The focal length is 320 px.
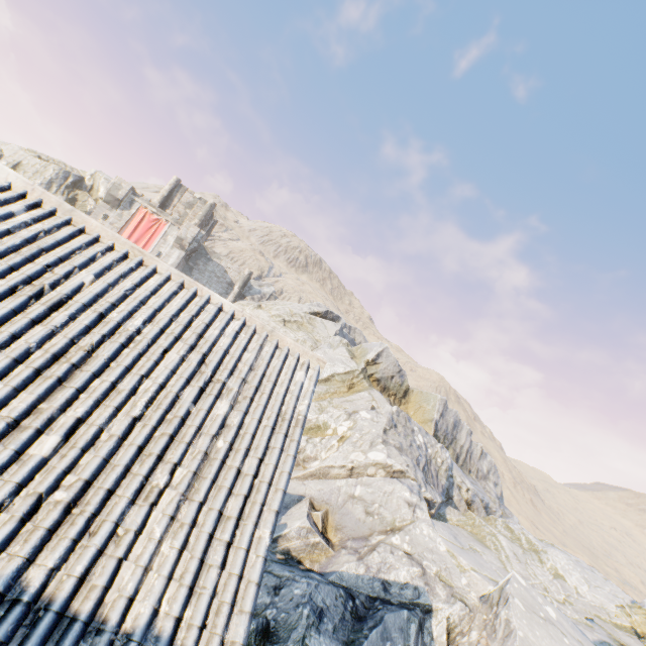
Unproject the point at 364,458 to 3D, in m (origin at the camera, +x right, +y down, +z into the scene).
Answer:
(1.87, 6.06, 14.43)

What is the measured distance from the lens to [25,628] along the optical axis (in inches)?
80.2

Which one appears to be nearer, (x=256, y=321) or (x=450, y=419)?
(x=256, y=321)

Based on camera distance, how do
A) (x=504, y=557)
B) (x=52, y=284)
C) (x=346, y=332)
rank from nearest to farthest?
(x=52, y=284)
(x=504, y=557)
(x=346, y=332)

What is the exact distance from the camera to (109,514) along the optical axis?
259 centimetres

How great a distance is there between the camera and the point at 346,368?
1024 inches

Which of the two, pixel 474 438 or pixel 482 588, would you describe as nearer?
pixel 482 588

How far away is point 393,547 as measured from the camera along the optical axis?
396 inches

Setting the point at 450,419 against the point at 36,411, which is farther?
the point at 450,419

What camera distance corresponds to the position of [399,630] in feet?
25.3

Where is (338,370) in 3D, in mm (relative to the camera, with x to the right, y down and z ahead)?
(1255, 3845, 25906)

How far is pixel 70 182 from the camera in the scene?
108 feet

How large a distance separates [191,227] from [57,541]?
116 ft

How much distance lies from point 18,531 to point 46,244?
114 inches

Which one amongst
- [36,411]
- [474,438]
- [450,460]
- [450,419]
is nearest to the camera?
[36,411]

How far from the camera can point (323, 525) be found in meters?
11.7

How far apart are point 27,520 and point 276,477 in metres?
2.02

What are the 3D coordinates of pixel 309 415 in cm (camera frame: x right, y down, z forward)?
(-96, 652, 2280)

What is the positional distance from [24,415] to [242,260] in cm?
7602

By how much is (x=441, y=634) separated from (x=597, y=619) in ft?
26.0

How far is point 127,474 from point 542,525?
220 ft

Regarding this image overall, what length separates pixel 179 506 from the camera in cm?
288

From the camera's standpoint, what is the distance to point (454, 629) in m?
8.47
